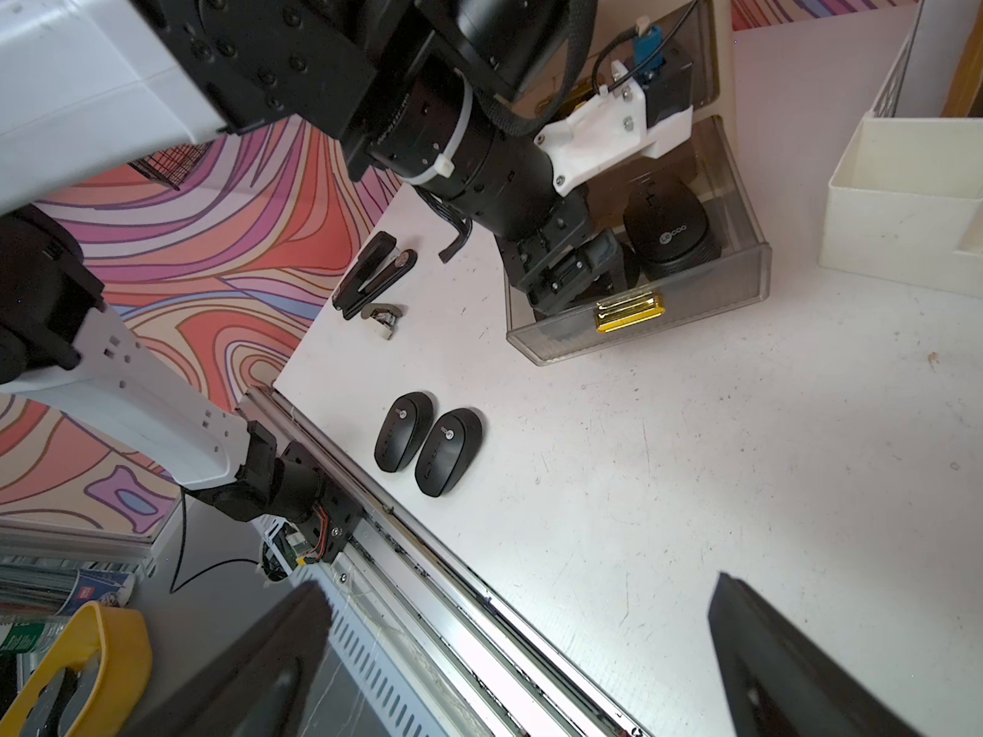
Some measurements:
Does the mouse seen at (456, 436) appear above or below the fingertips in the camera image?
above
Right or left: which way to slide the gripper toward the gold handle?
right
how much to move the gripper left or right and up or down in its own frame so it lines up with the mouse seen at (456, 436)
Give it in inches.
left: 3.1, down: 6.9
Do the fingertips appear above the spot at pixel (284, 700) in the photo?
yes
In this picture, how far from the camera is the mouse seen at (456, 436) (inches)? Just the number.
17.8
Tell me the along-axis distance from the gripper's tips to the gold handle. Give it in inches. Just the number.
9.8
